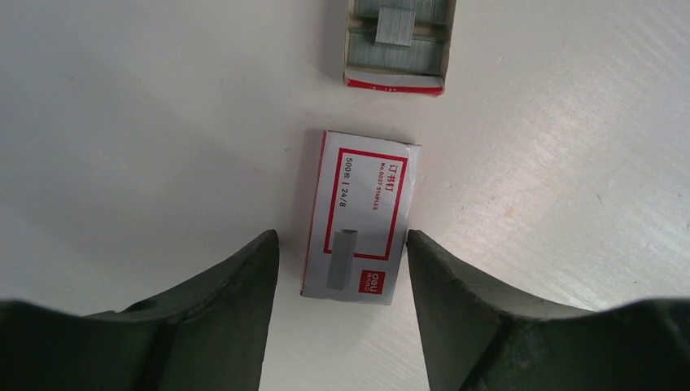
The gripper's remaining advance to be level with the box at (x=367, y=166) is 13 mm.
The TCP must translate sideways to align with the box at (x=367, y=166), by 10 mm right.
